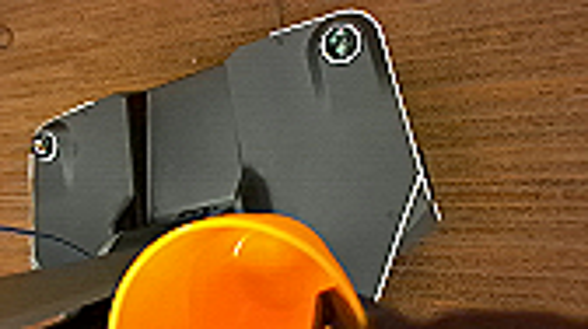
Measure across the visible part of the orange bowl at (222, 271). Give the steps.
True size: about 7.8 cm
Opposite edges: (127, 271), (341, 271)
Size in the image = 341 - 127 = 214 px
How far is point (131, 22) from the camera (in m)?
0.774
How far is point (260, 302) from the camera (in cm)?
16.7
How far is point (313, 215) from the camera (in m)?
0.414
